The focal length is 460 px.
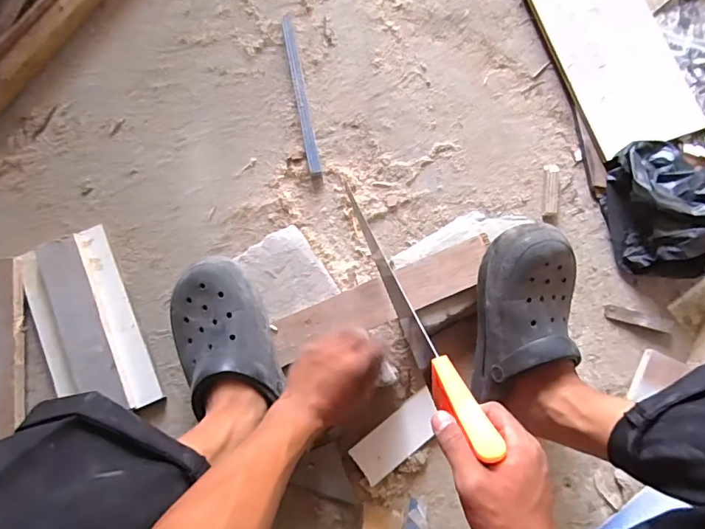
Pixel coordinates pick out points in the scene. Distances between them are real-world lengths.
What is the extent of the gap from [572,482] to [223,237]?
0.61 meters

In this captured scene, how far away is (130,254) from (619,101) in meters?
0.77

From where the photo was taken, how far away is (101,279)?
67.3 cm

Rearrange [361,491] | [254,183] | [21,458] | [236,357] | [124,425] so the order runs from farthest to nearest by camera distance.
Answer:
[254,183], [361,491], [236,357], [124,425], [21,458]

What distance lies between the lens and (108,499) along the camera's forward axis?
338 mm

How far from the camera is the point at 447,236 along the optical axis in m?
0.63

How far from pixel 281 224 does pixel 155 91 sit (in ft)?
0.98

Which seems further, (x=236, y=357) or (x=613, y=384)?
(x=613, y=384)

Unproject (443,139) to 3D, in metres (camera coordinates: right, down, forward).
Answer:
(0.141, -0.194, 0.718)

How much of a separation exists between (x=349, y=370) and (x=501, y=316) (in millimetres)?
193

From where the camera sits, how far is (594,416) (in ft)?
1.61

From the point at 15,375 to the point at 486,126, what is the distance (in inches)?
30.38

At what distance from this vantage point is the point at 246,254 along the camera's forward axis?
0.62m

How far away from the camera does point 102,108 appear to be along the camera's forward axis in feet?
2.39

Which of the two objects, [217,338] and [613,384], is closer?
[217,338]

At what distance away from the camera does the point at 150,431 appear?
39.8cm

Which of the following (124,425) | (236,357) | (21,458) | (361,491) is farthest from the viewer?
(361,491)

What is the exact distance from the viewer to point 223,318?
0.53 m

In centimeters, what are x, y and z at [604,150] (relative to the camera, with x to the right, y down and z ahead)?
(37.2, -16.9, 68.8)

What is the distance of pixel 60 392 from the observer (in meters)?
0.66

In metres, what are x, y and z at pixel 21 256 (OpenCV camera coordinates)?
(-0.487, -0.012, 0.679)

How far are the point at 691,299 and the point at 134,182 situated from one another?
0.84m

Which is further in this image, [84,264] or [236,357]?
[84,264]
